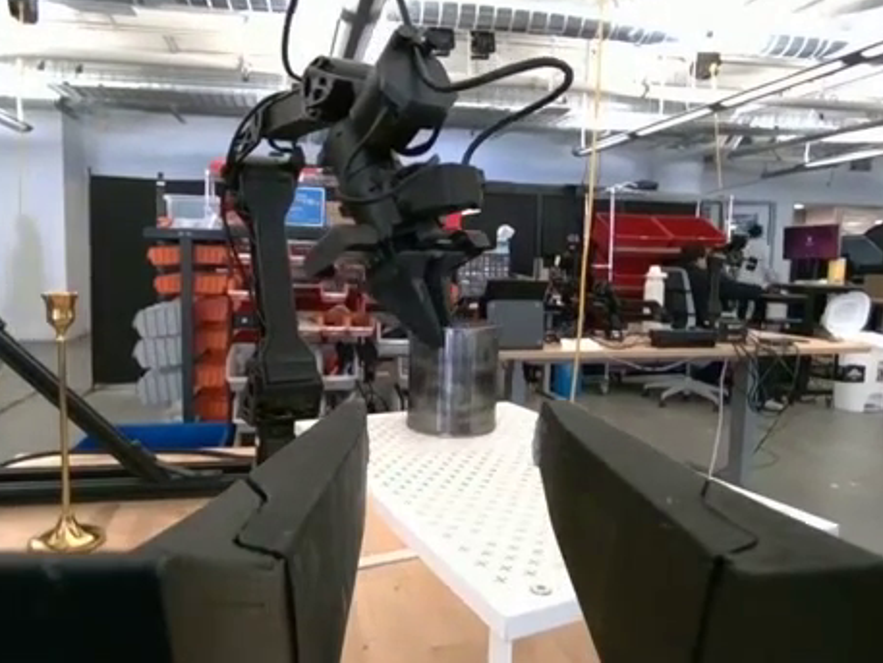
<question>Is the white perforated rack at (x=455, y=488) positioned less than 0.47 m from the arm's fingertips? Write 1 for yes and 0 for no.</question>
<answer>1</answer>
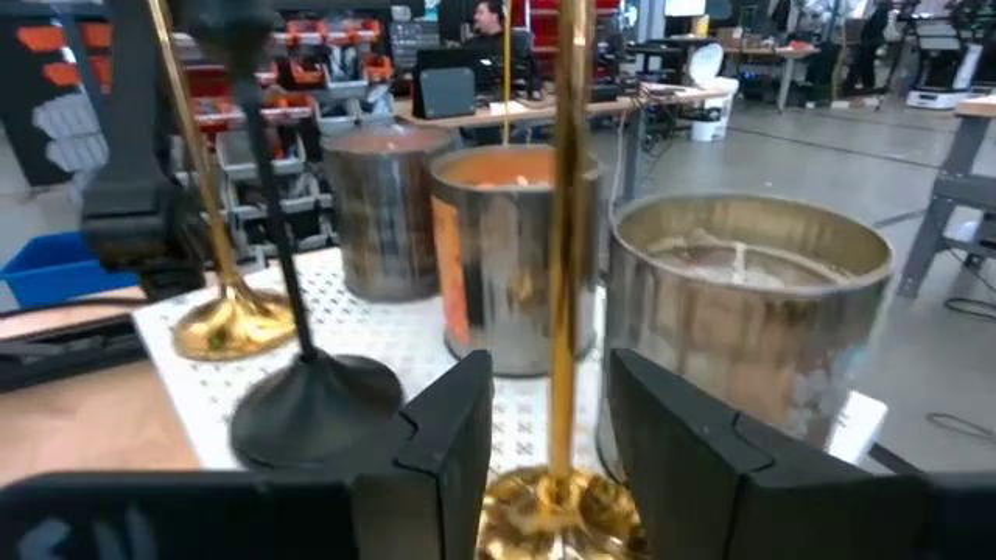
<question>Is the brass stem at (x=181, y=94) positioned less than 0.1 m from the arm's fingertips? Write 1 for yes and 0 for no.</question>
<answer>0</answer>
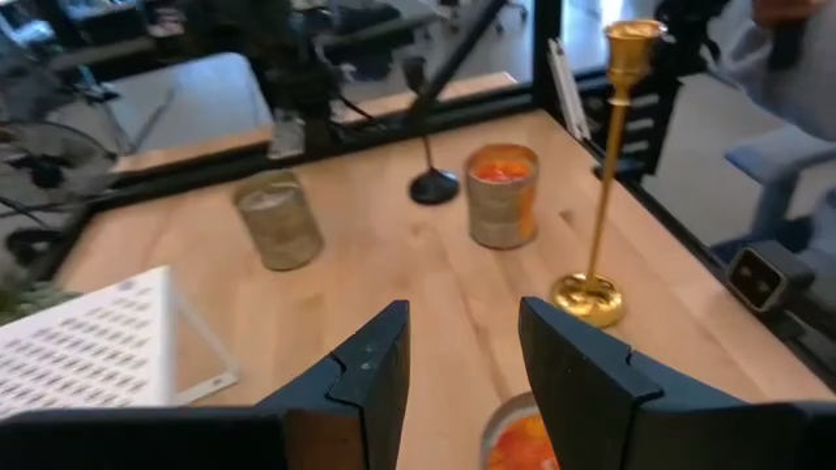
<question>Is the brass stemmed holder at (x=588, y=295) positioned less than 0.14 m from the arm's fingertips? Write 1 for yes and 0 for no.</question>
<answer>0</answer>
